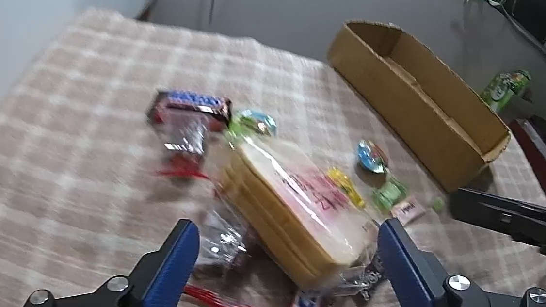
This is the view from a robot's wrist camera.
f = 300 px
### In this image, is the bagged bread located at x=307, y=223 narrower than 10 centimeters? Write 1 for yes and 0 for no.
1

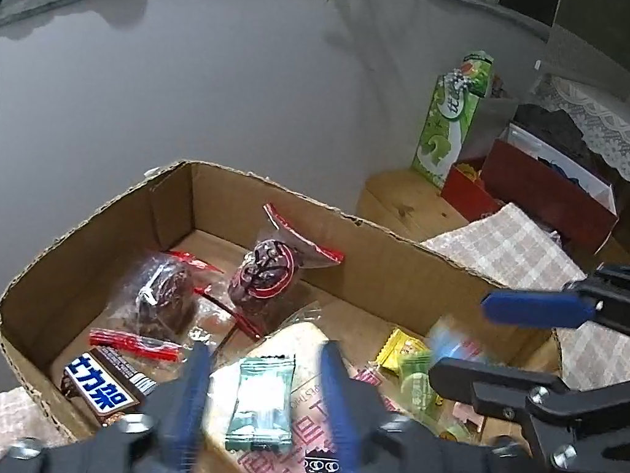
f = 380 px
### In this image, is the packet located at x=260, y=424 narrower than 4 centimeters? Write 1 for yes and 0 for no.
1

